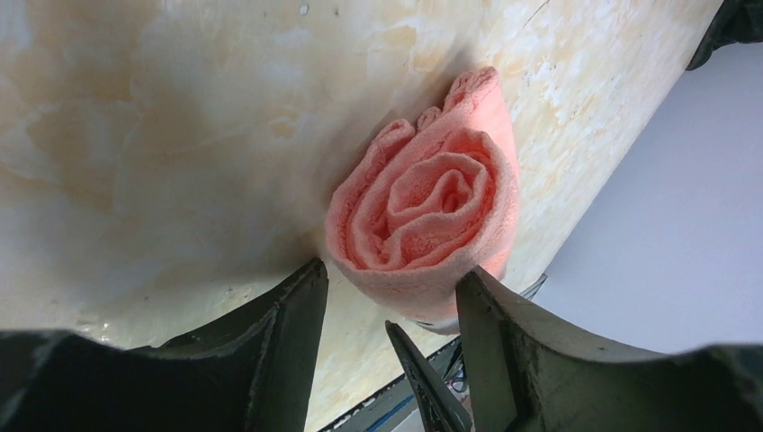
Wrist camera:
Operator: For this image, determine the depth of the towel. Reply in plain English.
Robot: The towel lies at roughly 0.126 m from the camera.
Operator: Is the breadth of the towel smaller than 0.1 m?
Robot: Yes
